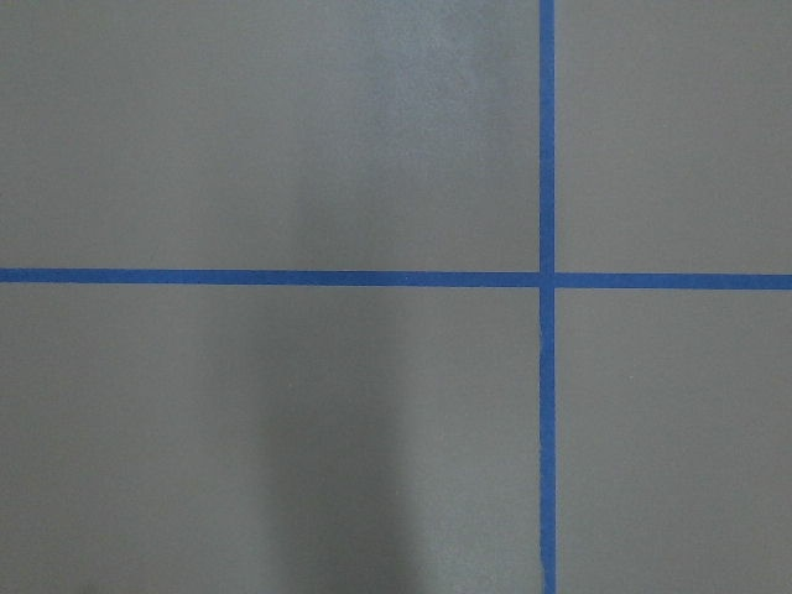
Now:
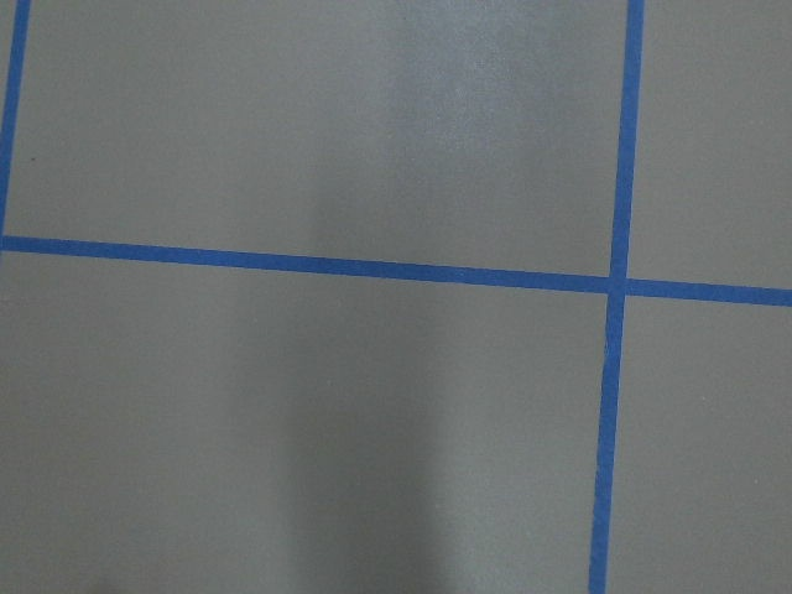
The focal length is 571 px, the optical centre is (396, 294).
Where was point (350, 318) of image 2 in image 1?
[307, 325]
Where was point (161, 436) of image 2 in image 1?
[135, 446]
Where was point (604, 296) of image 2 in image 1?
[536, 290]
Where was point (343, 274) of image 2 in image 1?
[298, 284]
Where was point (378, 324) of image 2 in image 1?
[332, 329]
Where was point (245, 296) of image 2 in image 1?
[208, 310]
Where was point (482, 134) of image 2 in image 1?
[417, 149]
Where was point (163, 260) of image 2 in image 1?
[129, 281]
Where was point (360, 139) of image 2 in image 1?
[307, 159]
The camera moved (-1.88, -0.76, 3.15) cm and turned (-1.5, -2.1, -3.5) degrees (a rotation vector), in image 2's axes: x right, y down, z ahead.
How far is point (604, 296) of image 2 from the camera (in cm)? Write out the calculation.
Match in image 1: (536, 290)
Lens distortion: small
Corrected for the turn = (536, 290) rotated by (1.5, 2.1, 3.5) degrees = (559, 284)
Parallax in x = 559 - 604 = -45 px
Pixels from centre = 559 - 396 = 163 px
Depth = (focal length * move right - pixels from centre * move ahead) / parallax = (571 * (-1.88) - 163 * 3.15) / (-45) = (-1073.48 - 513.45) / (-45) = -1586.93 / (-45) = 35.3 cm
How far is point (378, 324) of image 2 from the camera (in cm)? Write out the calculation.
Match in image 1: (332, 329)
Lens distortion: small
Corrected for the turn = (332, 329) rotated by (1.5, 2.1, 3.5) degrees = (352, 311)
Parallax in x = 352 - 378 = -26 px
Pixels from centre = 352 - 396 = -44 px
Depth = (focal length * move right - pixels from centre * move ahead) / parallax = (571 * (-1.88) - (-44) * 3.15) / (-26) = (-1073.48 - (-138.6)) / (-26) = -934.88 / (-26) = 36.0 cm
